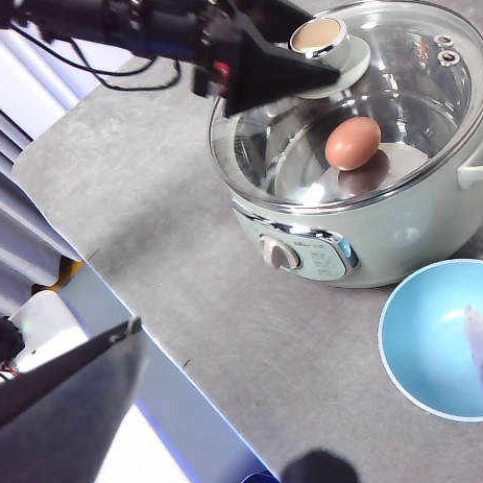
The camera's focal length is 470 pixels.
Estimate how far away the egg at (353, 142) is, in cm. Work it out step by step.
Real size ≈ 5.8 cm
Edges: (331, 165), (375, 121)
Apparent size = sqrt((375 - 331)^2 + (165 - 121)^2) = 62 px
Distance from the camera = focal length * real size / apparent size = 470 * 5.8 / 62 = 44.0 cm
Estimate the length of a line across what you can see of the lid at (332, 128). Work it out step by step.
Real size ≈ 22.4 cm
Edges: (249, 199), (464, 18)
Apparent size = sqrt((464 - 249)^2 + (199 - 18)^2) = 281 px
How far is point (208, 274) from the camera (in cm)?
51.4
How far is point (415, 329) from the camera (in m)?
0.38
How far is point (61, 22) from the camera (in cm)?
31.2
